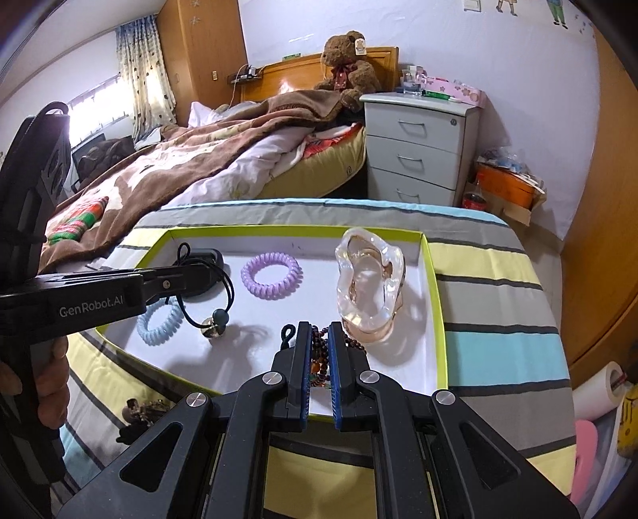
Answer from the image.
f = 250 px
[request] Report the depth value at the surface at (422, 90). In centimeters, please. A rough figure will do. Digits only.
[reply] 73
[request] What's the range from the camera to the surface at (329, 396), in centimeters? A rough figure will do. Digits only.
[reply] 14
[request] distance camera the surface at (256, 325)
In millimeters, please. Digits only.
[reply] 181
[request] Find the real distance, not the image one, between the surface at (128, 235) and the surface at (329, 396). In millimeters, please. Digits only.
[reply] 408
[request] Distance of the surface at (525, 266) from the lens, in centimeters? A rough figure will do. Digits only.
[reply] 19
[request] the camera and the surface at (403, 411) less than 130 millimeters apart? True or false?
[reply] true
